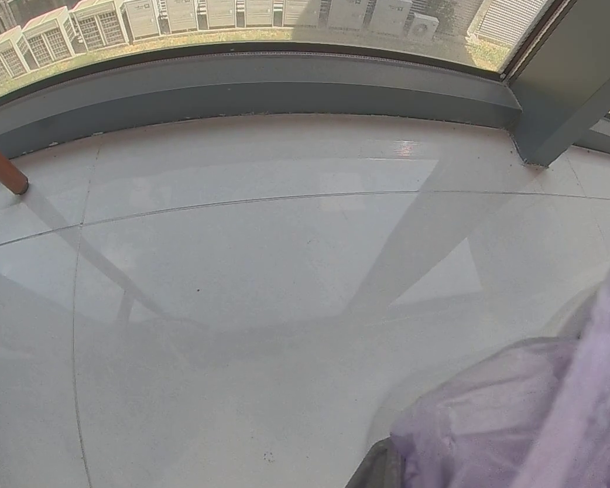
Operator: Say the depth of the surface at <268, 327>.
Robot: 294 millimetres
Operator: Say the depth of the surface at <285, 99>.
Robot: 385 millimetres
Operator: Say the depth of the surface at <193, 462>.
Robot: 240 millimetres
Operator: Say the depth of the surface at <424, 50>.
Robot: 396 millimetres
